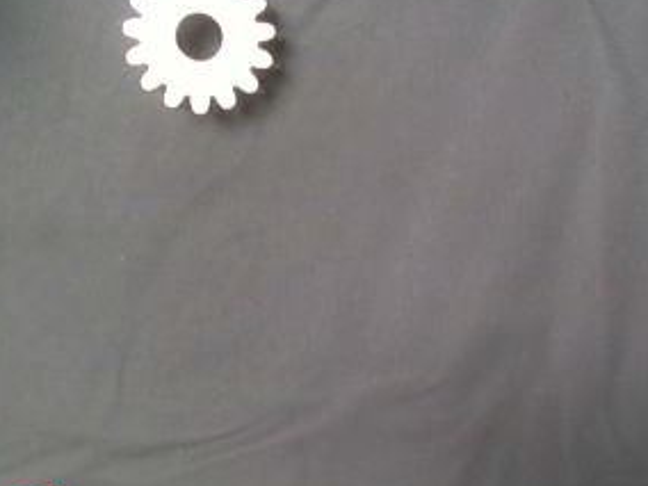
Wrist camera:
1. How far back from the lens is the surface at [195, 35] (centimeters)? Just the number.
32.9
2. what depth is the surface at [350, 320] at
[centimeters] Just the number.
35.5
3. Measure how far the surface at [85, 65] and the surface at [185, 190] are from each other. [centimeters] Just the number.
5.9
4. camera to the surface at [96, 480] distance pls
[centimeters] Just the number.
36.9
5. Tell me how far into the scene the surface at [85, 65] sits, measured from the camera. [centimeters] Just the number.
34.5
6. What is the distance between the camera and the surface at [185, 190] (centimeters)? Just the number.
35.1
